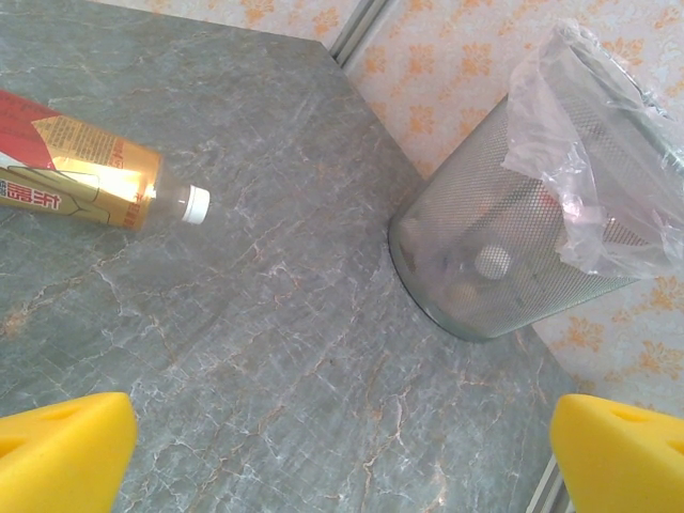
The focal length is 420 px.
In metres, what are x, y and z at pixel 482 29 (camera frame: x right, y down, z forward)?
(0.216, -0.338, 0.617)

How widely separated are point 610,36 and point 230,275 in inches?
21.34

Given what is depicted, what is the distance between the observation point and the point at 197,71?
0.500 metres

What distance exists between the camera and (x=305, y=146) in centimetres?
54.0

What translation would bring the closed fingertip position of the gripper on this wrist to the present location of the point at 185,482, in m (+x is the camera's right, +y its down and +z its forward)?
(-0.099, 0.111, 0.176)

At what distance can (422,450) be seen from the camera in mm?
388

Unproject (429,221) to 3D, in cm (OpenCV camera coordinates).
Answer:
(10.7, -4.1, 48.6)

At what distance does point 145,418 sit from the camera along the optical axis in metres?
0.277

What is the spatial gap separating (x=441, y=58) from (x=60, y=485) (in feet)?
2.391

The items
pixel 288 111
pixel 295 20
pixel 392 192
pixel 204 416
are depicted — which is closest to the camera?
pixel 204 416

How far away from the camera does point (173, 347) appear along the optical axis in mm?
312

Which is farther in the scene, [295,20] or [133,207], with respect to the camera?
[295,20]

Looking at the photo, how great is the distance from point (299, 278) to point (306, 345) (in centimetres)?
7.1

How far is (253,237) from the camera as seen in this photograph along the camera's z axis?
41.1 centimetres

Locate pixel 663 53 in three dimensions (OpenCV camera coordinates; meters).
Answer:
(0.383, -0.239, 0.490)

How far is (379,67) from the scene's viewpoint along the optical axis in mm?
745

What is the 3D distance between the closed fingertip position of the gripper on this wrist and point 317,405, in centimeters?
27.5

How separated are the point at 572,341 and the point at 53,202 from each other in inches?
26.52

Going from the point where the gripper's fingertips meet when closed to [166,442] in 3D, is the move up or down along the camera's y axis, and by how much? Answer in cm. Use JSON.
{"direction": "down", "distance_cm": 8.8}

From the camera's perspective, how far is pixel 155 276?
0.333 meters

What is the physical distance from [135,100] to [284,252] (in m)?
0.215

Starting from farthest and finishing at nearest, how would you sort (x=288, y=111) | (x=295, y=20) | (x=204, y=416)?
(x=295, y=20) > (x=288, y=111) > (x=204, y=416)

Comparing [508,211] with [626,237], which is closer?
[626,237]

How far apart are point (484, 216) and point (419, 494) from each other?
0.882ft

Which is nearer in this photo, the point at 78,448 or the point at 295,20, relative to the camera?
the point at 78,448

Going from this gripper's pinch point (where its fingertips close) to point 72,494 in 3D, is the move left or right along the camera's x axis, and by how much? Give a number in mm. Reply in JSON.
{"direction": "left", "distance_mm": 48}

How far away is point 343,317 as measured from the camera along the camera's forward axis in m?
0.421
